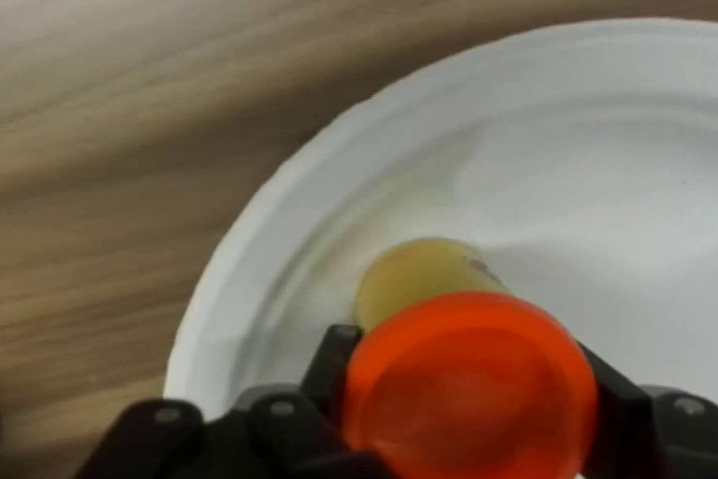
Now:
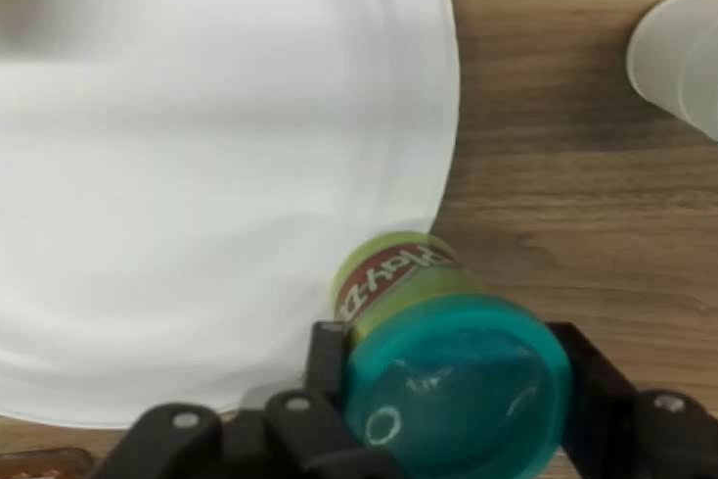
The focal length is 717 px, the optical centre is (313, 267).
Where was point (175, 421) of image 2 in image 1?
on the gripper
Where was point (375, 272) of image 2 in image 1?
moved
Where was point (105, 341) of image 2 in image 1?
out of view
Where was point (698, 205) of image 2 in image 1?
out of view
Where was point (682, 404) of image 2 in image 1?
on the gripper
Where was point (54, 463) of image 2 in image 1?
out of view
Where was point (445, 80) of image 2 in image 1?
out of view
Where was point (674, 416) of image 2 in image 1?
on the gripper
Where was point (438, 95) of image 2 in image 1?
out of view
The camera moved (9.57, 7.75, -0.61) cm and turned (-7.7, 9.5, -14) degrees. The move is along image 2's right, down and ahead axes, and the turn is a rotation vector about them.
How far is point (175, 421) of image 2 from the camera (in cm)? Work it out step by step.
In image 1: it moves with the camera, so can't triangulate
Depth: about 11.5 cm
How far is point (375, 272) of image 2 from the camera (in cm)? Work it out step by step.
In image 1: it moved, so can't triangulate
Depth: about 17.5 cm
